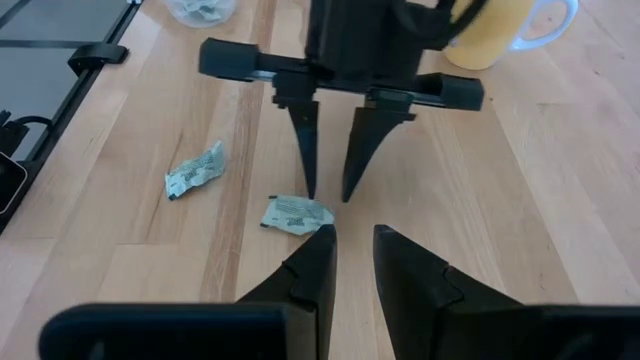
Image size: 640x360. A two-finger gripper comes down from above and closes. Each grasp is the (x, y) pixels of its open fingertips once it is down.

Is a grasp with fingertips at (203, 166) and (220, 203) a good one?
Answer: No

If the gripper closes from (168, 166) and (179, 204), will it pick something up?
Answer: No

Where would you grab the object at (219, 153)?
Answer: [[187, 155], [210, 194]]

